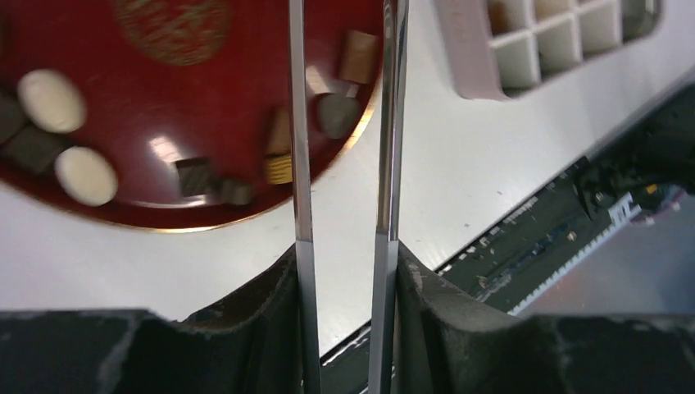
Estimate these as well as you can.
Which side of centre, left or right, is the only one the gold emblem is absent from?
[A] right
[B] left
A
Should the gripper head right in the camera's view if it wants to get sideways closer to the gold emblem?
[A] yes
[B] no
B
